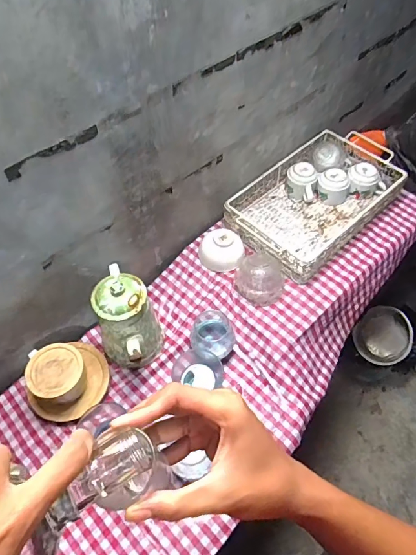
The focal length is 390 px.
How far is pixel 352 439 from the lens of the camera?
1418mm

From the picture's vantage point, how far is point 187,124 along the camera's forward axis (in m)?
0.722

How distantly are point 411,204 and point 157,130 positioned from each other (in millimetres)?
712

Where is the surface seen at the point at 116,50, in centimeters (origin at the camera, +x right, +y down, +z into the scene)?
(-12.4, -30.9, 53.0)

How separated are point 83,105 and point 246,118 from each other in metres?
0.404

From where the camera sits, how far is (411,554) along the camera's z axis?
29.2 centimetres

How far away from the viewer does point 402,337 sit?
56.80 inches

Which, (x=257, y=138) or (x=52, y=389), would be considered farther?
(x=257, y=138)

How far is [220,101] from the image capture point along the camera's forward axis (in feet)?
2.458

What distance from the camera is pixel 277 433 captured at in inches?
29.32

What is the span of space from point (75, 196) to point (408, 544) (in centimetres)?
60.5

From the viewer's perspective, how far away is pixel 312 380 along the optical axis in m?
0.825

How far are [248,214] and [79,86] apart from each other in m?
0.575

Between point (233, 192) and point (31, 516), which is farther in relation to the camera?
point (233, 192)

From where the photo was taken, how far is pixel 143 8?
52.1cm

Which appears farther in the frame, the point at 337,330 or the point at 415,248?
the point at 415,248

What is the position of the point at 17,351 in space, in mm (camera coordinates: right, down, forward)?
(-392, 152, 802)

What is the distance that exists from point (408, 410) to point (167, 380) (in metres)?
1.134

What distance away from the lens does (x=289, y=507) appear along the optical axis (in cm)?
27.4

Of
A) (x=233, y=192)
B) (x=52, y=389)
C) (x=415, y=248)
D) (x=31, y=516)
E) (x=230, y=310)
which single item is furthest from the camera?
(x=415, y=248)

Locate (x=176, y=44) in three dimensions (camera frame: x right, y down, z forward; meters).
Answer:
(-0.049, -0.356, 0.598)

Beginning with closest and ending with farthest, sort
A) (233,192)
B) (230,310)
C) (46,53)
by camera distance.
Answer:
(46,53), (230,310), (233,192)

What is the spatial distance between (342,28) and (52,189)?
74.7 centimetres
